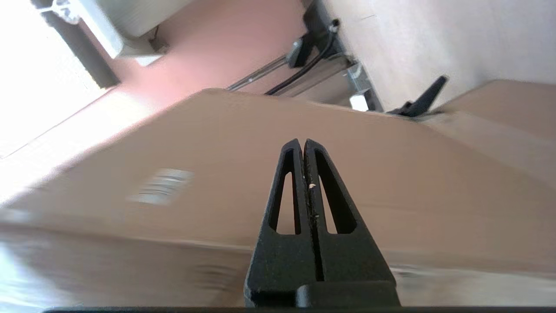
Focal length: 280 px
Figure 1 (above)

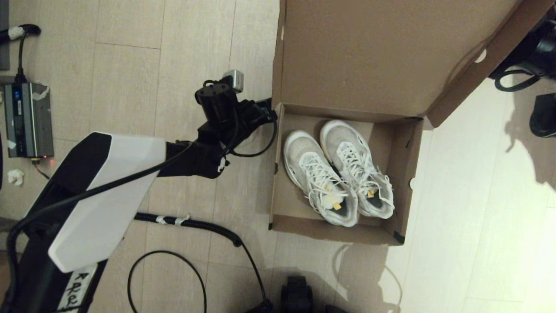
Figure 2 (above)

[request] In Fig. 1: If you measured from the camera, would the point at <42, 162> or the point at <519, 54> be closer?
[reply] point at <519, 54>
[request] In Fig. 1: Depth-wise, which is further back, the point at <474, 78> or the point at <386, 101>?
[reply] point at <386, 101>
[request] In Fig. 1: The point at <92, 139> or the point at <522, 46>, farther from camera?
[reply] point at <92, 139>
